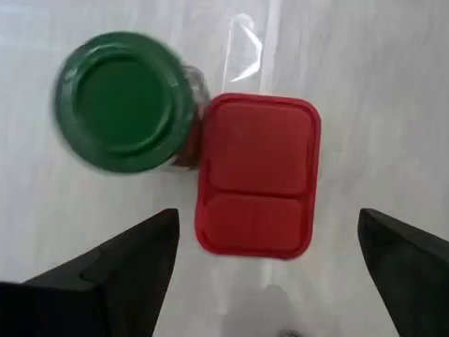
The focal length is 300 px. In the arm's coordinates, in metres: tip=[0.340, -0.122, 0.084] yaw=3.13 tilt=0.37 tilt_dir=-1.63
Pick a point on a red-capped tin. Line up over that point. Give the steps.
Red-capped tin: pixel (258, 175)
Where the gripper would land: (269, 219)
Offset right in the picture ≈ -0.004 m
Offset up in the picture ≈ 0.018 m
Picture right, in the arm's axes = (cos(yaw), sin(yaw)) = (cos(3.13), sin(3.13)) = (-1.000, 0.012)
Picture up, in the arm's axes = (-sin(yaw), cos(yaw)) = (-0.012, -1.000)
Move = offset right * picture right + offset up * picture up = -0.004 * (-1.000, 0.012) + 0.018 * (-0.012, -1.000) = (0.004, -0.018) m
Target = tip + move = (0.340, -0.122) + (0.004, -0.018) = (0.344, -0.140) m
Distance to move = sqrt(0.004^2 + (-0.018)^2) = 0.018 m
Already lined up (within 0.02 m)? 0.018 < 0.02, so yes
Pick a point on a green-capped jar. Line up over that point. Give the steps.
Green-capped jar: pixel (125, 101)
Where the gripper would land: (269, 219)
Offset right in the picture ≈ -0.046 m
Offset up in the picture ≈ 0.040 m
Picture right, in the arm's axes = (cos(yaw), sin(yaw)) = (cos(3.13), sin(3.13)) = (-1.000, 0.012)
Picture up, in the arm's axes = (-sin(yaw), cos(yaw)) = (-0.012, -1.000)
Move = offset right * picture right + offset up * picture up = -0.046 * (-1.000, 0.012) + 0.040 * (-0.012, -1.000) = (0.046, -0.041) m
Target = tip + move = (0.340, -0.122) + (0.046, -0.041) = (0.386, -0.163) m
Distance to move = sqrt(0.046^2 + (-0.041)^2) = 0.062 m
Already lined up (within 0.02 m)? 0.062 >= 0.02, so no
